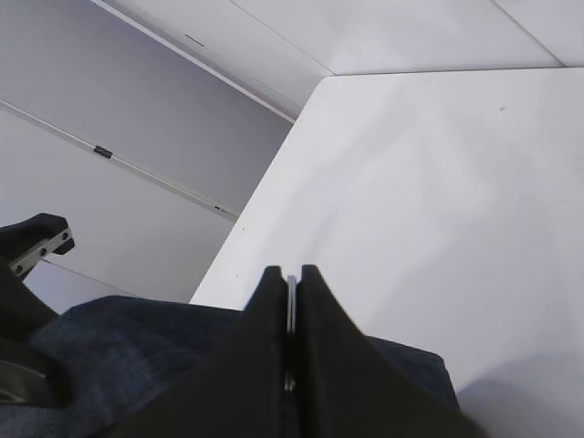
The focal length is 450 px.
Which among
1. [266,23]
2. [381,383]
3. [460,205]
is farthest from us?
[266,23]

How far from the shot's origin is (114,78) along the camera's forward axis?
1.12m

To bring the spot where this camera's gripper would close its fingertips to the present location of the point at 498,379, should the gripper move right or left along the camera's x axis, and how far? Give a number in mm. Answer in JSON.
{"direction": "right", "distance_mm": 106}

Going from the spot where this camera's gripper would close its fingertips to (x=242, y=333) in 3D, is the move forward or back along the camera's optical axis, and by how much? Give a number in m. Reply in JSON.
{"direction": "back", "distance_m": 0.037}

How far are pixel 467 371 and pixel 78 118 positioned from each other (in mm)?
1119

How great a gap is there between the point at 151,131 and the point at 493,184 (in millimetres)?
1017

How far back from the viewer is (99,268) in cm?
121.7

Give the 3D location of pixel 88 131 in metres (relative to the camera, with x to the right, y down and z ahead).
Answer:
(-0.517, -0.176, 1.131)

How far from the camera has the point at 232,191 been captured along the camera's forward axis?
4.152 ft

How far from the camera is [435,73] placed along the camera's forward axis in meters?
0.43

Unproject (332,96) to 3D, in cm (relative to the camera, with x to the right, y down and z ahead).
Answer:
(5.8, -15.8, 66.8)

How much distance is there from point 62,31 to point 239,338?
1.22 meters

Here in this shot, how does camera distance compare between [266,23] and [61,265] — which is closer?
[266,23]

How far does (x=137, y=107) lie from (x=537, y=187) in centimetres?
106.3

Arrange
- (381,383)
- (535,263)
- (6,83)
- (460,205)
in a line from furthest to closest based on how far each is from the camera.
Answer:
(6,83)
(460,205)
(535,263)
(381,383)

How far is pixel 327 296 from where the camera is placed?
0.324 feet

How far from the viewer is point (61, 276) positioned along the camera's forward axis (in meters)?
1.20

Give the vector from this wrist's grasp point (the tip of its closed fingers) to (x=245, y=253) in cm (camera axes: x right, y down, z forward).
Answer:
(-7.3, 5.4, 57.4)

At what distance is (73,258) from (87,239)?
6.5 centimetres

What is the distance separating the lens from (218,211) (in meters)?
1.26

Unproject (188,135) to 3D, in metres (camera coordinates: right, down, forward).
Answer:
(-0.282, -0.178, 1.197)

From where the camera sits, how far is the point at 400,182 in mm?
397

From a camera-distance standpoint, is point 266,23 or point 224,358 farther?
point 266,23

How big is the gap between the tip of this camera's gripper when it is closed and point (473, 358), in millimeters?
173

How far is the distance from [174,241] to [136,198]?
6.18 inches

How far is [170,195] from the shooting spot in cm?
121.8
